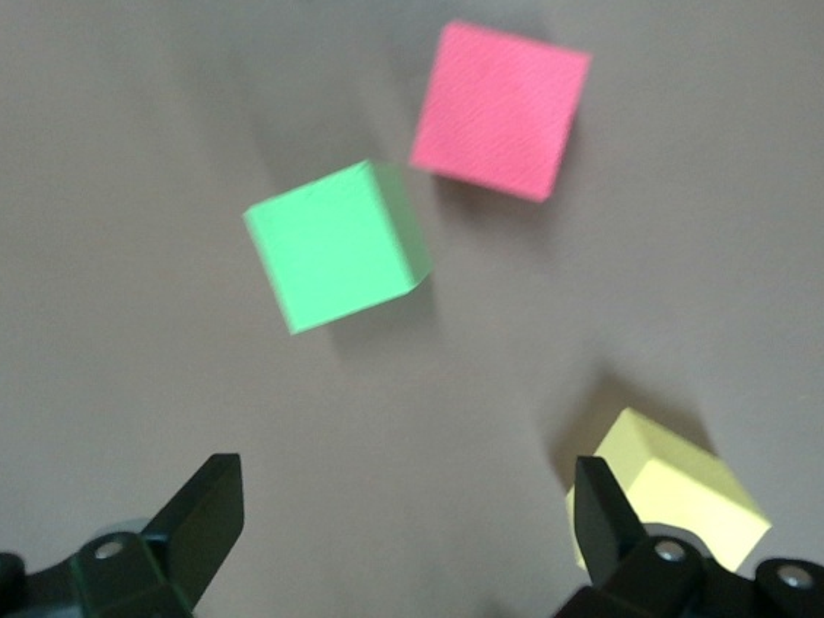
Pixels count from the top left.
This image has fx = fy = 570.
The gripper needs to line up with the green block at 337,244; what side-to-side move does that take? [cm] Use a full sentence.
For the fingers to line up with the green block at 337,244, the hand should shift 3.7cm to the left.

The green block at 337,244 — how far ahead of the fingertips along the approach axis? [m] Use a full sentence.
The axial distance from the jaws to the green block at 337,244 is 0.091m.

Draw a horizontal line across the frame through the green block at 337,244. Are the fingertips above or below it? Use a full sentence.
The fingertips appear below the green block at 337,244 in the frame.

